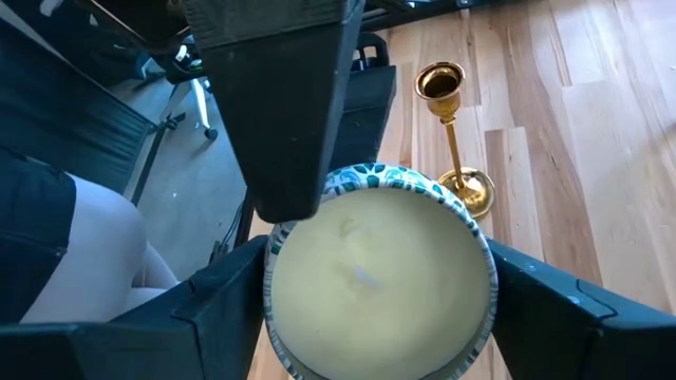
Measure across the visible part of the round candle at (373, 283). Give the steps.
Real span ~ 5.5 cm
Edges: (273, 283), (488, 283)
Span in the image = 488 - 273 = 215 px
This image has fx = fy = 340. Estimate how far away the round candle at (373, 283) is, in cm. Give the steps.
Depth = focal length * real span / span in the image = 340 * 5.5 / 215 = 8.7 cm
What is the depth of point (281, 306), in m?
0.09
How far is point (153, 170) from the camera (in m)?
2.04
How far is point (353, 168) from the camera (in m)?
0.09
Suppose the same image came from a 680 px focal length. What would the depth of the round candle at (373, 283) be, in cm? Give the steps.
Depth = focal length * real span / span in the image = 680 * 5.5 / 215 = 17.4 cm
